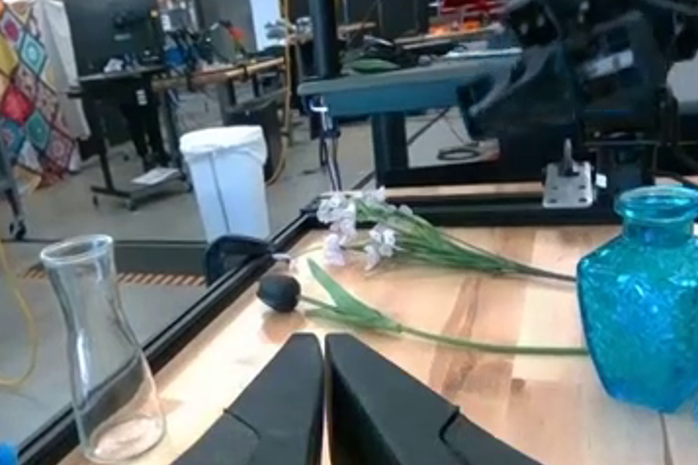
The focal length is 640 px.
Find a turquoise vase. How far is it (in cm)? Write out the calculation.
Location: (657, 280)
Opposite edges: (630, 401), (676, 188)
Apparent size = √((676 − 630)² + (401 − 188)²) = 218 px
True size ≈ 13.2 cm
Distance = focal length × true size ÷ apparent size = 640 × 13.2 ÷ 218 = 38.8 cm
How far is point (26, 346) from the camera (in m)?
2.626
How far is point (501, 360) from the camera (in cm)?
46.1
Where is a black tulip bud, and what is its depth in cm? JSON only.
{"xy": [280, 290], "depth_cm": 59.0}
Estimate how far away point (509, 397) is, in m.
0.419
